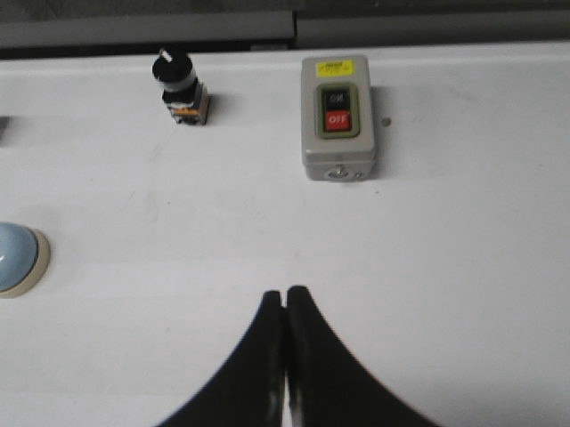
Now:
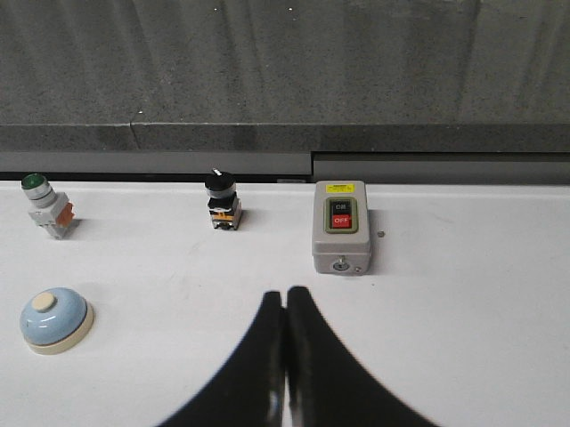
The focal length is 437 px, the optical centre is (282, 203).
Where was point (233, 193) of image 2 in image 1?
[194, 81]
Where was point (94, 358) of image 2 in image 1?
[59, 302]
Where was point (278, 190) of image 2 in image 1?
[253, 63]
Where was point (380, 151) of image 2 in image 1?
[387, 4]
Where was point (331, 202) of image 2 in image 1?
[324, 91]
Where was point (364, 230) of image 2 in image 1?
[368, 133]
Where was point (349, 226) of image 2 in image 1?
[348, 127]
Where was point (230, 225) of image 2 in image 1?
[196, 119]
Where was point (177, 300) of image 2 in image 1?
[145, 224]
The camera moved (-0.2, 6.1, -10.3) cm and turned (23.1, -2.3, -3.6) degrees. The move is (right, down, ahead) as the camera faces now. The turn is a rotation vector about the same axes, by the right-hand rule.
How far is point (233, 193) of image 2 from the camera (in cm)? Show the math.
In image 1: (194, 81)
Lens distortion: small
Without the rotation = (194, 81) rotated by (-23.1, 2.3, 3.6) degrees = (217, 256)
Parallax in y = 256 - 193 = 63 px
Pixels from centre = 256 - 203 = 53 px
Depth = (focal length × move down - pixels from centre × move ahead) / parallax = (437 × 6.1 - 53 × (-10.3)) / 63 = (2665.7 - (-545.9)) / 63 = 3211.6 / 63 = 51.0 cm
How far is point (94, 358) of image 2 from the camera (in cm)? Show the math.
In image 1: (59, 302)
Lens distortion: small
Without the rotation = (59, 302) rotated by (-23.1, 2.3, 3.6) degrees = (28, 496)
Parallax in y = 496 - 358 = 138 px
Pixels from centre = 496 - 203 = 293 px
Depth = (focal length × move down - pixels from centre × move ahead) / parallax = (437 × 6.1 - 293 × (-10.3)) / 138 = (2665.7 - (-3017.9)) / 138 = 5683.6 / 138 = 41.2 cm
